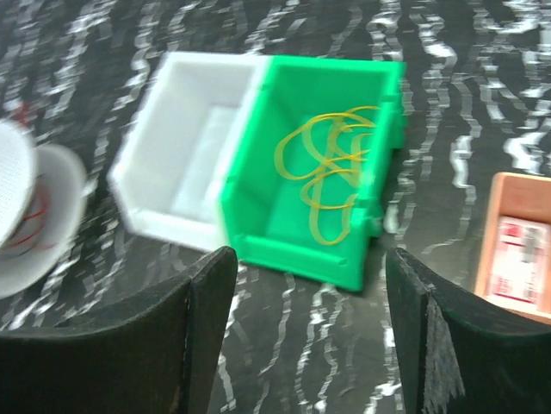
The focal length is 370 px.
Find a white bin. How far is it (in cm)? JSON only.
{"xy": [171, 166], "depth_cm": 39.5}
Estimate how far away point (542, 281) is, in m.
0.284
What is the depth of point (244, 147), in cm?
31.0
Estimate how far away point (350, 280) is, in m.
0.293
